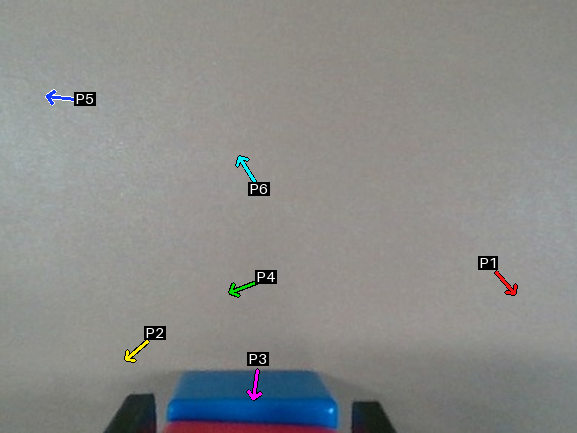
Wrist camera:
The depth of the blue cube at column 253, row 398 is 7.0 in.
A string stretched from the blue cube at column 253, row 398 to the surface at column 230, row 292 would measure 2.0 in.
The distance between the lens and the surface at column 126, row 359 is 8.6 in.
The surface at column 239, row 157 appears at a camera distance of 8.9 in.
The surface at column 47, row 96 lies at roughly 8.7 in from the camera.
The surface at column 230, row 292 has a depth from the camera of 8.7 in.
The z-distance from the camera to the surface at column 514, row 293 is 9.0 in.
